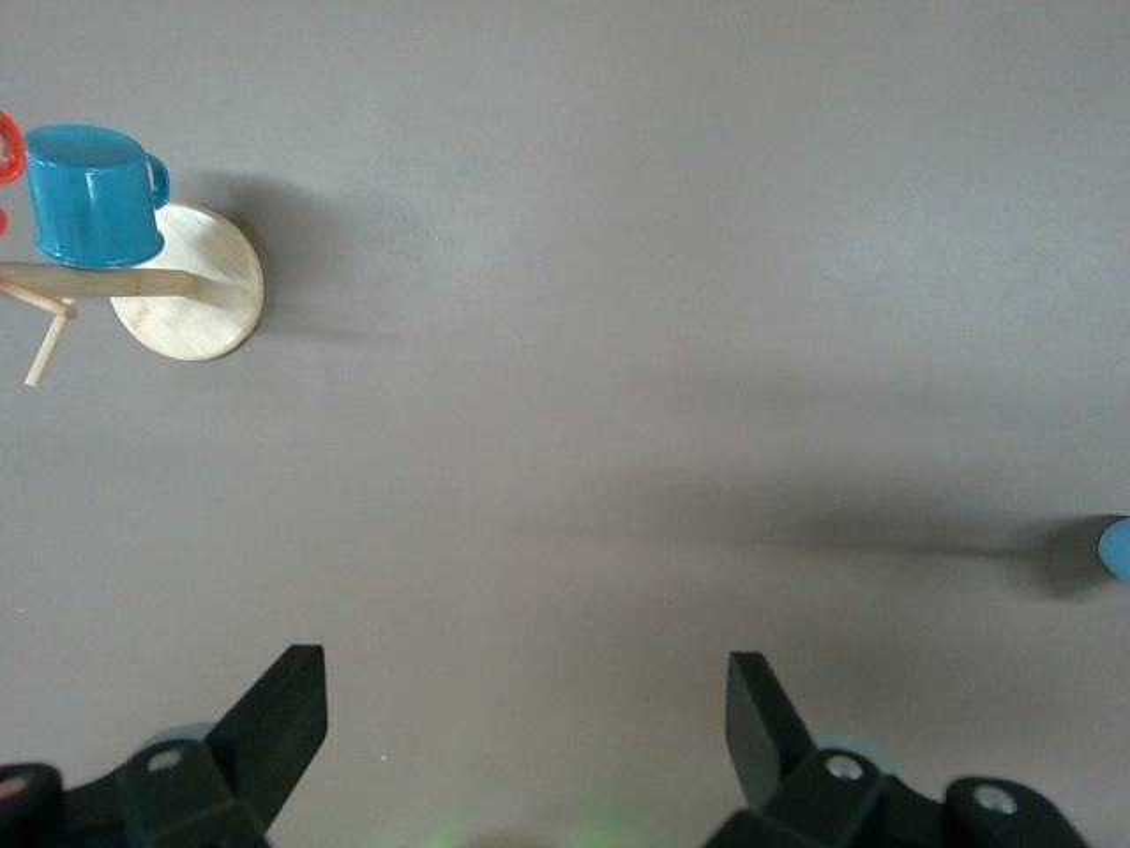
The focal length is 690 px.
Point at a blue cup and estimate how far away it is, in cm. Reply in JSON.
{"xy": [96, 186], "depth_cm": 42.3}
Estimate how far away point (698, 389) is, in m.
0.600
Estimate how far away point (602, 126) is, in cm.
55.6
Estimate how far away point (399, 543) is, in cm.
63.2
